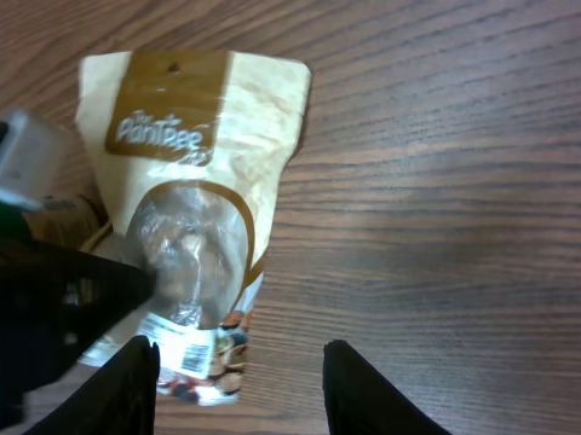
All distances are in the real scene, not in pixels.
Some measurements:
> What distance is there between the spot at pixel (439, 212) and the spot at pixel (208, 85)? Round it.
14 centimeters.
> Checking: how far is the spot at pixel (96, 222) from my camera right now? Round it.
29 centimeters.
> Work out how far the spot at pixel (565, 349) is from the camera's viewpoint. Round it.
20 centimeters.
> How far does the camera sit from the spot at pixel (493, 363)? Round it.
21 centimeters.
